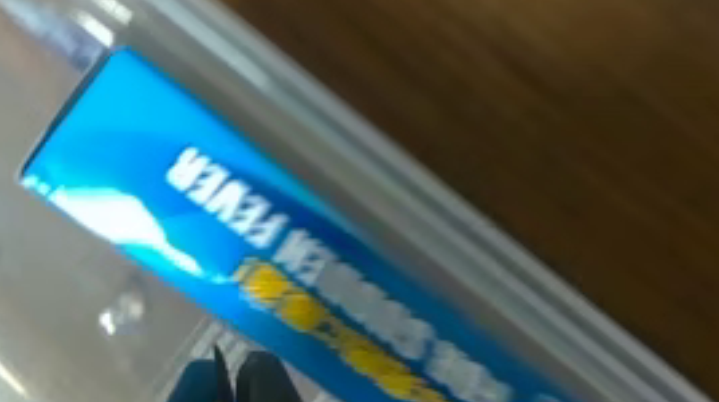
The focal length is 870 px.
Can you tell if point (132, 301) is more than 5.2 inches away from the camera? -> Yep
How far is point (132, 301) from point (712, 231)? -> ~6.2 inches
Let me know the depth of point (398, 328). -> ~5.2 inches
Work out how far point (535, 146) is from the camera's viewpoint. -> ~9.7 inches
Depth reading at point (712, 231)? -> ~10.0 inches
What's the depth to point (647, 87)? -> ~9.9 inches
